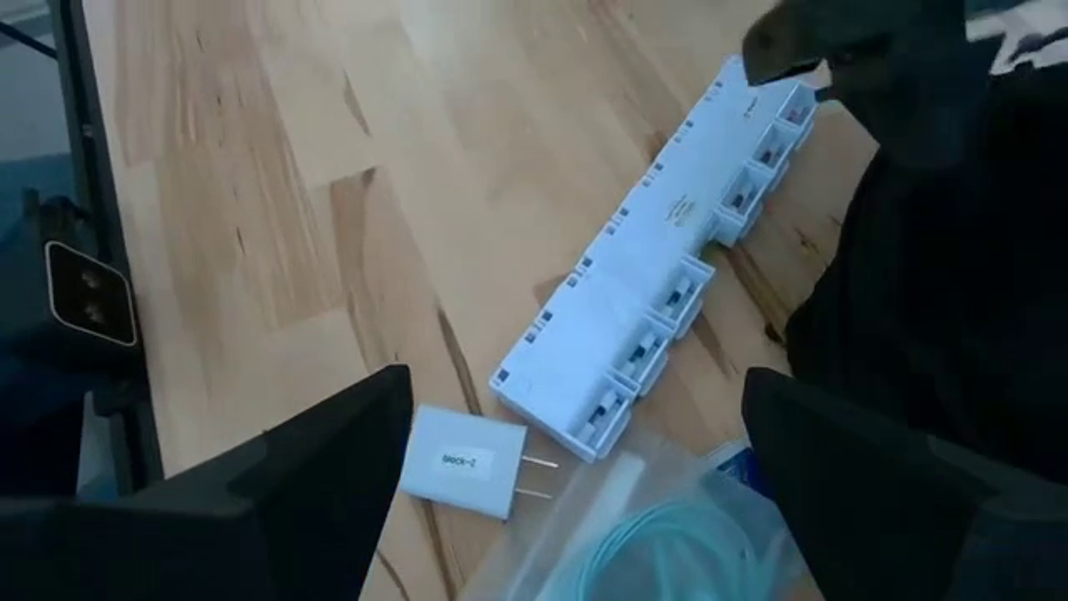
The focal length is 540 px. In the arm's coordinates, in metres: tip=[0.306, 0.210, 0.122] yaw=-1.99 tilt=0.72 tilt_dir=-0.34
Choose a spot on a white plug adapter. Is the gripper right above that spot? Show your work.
White plug adapter: at (471, 468)
Going straight down, the gripper lands at: (577, 451)
Gap right in the image ~ -0.042 m
Gap up in the image ~ -0.007 m
Image right, in the arm's axes = (cos(yaw), sin(yaw)) = (cos(-1.99), sin(-1.99)) = (-0.407, -0.913)
Image up, in the arm's axes = (-sin(yaw), cos(yaw)) = (0.913, -0.407)
Move = gap right * image right + gap up * image up = -0.042 * (-0.407, -0.913) + (-0.007) * (0.913, -0.407) = (0.011, 0.041) m
Goal = tip + move = (0.306, 0.210) + (0.011, 0.041) = (0.317, 0.251) m
Distance to move = sqrt(0.011**2 + 0.041**2) = 0.042 m
Lined up (within 0.02 m)? 0.042 >= 0.02, so no
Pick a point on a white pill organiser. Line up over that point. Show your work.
White pill organiser: at (668, 284)
Going straight down, the gripper lands at: (577, 451)
Gap right in the image ~ 0.043 m
Gap up in the image ~ 0.072 m
Image right, in the arm's axes = (cos(yaw), sin(yaw)) = (cos(-1.99), sin(-1.99)) = (-0.407, -0.913)
Image up, in the arm's axes = (-sin(yaw), cos(yaw)) = (0.913, -0.407)
Move = gap right * image right + gap up * image up = 0.043 * (-0.407, -0.913) + 0.072 * (0.913, -0.407) = (0.048, -0.069) m
Goal = tip + move = (0.306, 0.210) + (0.048, -0.069) = (0.354, 0.141) m
Distance to move = sqrt(0.048**2 + (-0.069)**2) = 0.084 m
Lined up already (within 0.02 m)? 0.084 >= 0.02, so no
